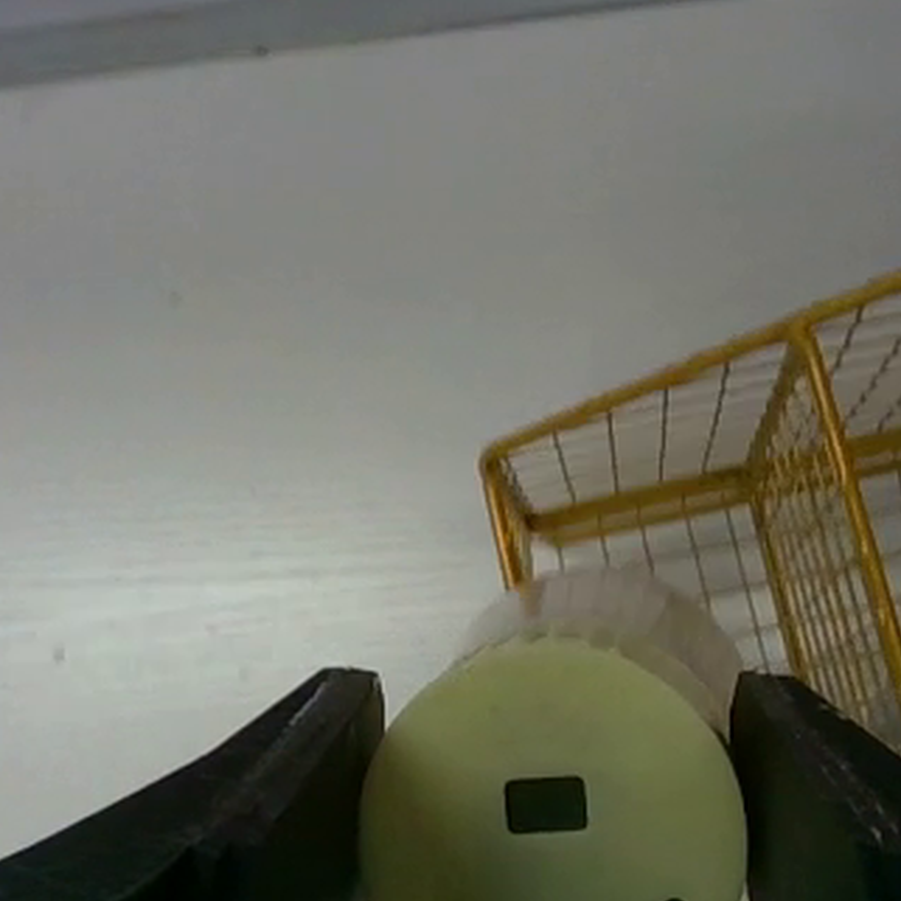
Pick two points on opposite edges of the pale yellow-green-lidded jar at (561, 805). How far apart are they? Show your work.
True size ≈ 4.5 cm
Edges: (364, 816), (740, 797)
Size in the image = √((740 - 364)² + (816 - 797)²) = 376 px
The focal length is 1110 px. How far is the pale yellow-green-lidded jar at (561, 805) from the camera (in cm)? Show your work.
Distance = focal length × true size / size in the image = 1110 × 4.5 / 376 = 13.3 cm
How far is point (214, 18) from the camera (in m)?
0.424
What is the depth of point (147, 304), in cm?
39.3
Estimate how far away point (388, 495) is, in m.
0.373
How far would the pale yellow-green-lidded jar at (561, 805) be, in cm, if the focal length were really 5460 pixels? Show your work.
Distance = focal length × true size / size in the image = 5460 × 4.5 / 376 = 65.3 cm
